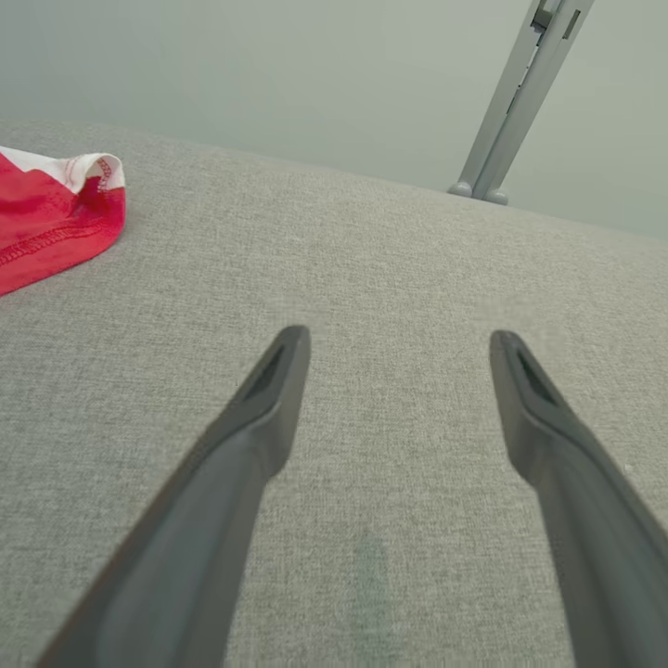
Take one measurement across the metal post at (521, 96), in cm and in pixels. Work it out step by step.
Actual size ~ 6.8 cm
Opposite edges: (496, 86), (541, 105)
Size in the image = sqrt((541 - 496)**2 + (105 - 86)**2) = 49 px
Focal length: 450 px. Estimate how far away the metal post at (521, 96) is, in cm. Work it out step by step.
Depth = focal length * actual size / size in the image = 450 * 6.8 / 49 = 62.4 cm
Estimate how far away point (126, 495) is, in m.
0.144
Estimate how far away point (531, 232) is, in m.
0.363
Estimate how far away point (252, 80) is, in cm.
54.9
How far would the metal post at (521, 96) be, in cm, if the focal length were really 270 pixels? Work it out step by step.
Depth = focal length * actual size / size in the image = 270 * 6.8 / 49 = 37.5 cm
